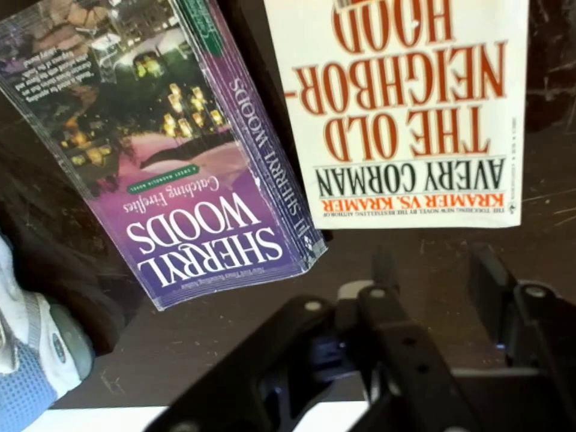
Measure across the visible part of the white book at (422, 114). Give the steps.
Physical size ≈ 10.9 cm
Opposite edges: (288, 114), (524, 114)
Size in the image = 524 - 288 = 236 px
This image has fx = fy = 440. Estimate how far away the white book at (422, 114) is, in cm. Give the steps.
Distance = focal length * physical size / size in the image = 440 * 10.9 / 236 = 20.3 cm
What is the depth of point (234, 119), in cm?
21.4
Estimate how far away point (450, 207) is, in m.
0.22
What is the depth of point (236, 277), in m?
0.26
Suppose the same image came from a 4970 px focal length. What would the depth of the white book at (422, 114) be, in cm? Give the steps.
Distance = focal length * physical size / size in the image = 4970 * 10.9 / 236 = 229.5 cm
